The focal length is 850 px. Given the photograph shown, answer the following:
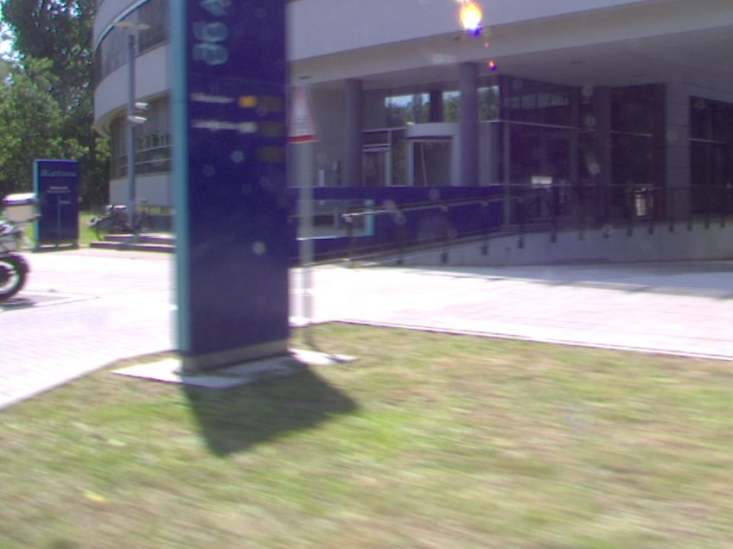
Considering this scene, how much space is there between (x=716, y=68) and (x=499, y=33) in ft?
18.4

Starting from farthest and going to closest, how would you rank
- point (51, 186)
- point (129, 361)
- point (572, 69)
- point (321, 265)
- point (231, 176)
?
point (51, 186) > point (572, 69) > point (321, 265) > point (129, 361) > point (231, 176)

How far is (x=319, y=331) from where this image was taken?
29.2ft

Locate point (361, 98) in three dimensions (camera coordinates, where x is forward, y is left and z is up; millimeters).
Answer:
(22640, 105, 4493)

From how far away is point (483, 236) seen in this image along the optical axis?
18784mm

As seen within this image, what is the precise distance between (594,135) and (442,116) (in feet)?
14.8

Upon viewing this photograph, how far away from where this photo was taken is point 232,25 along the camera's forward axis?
680 cm

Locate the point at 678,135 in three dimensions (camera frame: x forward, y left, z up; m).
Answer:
(24.69, -9.54, 4.05)

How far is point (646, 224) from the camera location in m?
22.4

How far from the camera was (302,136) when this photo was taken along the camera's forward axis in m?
8.09

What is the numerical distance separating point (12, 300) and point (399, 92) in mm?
14761

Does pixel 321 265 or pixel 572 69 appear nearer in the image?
pixel 321 265

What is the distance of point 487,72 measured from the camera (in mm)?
20539

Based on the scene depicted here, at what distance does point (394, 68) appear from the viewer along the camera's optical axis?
20923 millimetres

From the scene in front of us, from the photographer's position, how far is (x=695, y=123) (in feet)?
101

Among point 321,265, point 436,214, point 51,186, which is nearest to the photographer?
point 321,265

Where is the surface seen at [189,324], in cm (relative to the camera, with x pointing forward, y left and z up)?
(676, 129, -34)

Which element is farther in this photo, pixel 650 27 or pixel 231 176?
pixel 650 27

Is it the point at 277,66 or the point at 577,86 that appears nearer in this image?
the point at 277,66

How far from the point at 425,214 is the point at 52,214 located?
31.9ft

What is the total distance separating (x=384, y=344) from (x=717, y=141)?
25884 millimetres

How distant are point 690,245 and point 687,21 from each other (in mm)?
9410

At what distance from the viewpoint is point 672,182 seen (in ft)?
80.8
